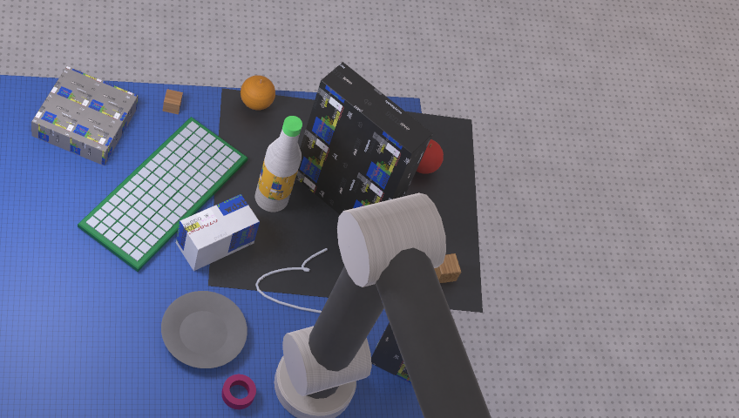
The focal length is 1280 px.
The vector from the point at (614, 2) to the bottle @ (280, 167) has a length of 6ft.
The camera sees the bottle @ (280, 167) at a depth of 7ft.
The distance from the camera to the block @ (172, 101) is 8ft.
The range from the camera to the point at (320, 294) is 7ft.
From where the picture was taken, the point at (341, 137) is about 7ft away.
The scene depth at the point at (149, 84) is 8ft.
